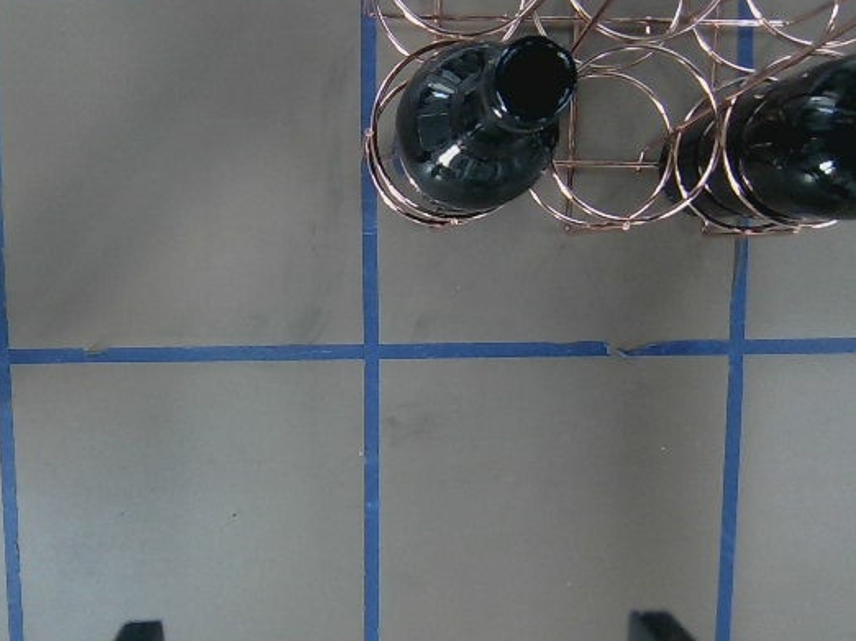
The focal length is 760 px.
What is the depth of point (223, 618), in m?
0.518
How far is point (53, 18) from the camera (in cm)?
47.9
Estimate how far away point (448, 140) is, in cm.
31.0
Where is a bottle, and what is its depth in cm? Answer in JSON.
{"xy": [512, 86], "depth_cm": 23.3}
